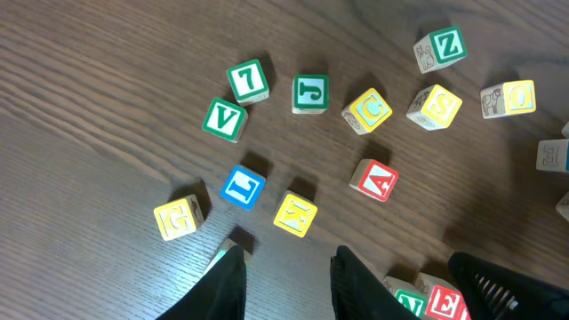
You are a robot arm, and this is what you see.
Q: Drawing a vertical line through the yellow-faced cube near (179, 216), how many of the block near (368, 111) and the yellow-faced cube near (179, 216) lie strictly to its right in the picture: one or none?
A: one
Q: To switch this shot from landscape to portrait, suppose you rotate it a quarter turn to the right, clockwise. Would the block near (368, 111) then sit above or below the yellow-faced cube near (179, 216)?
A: below
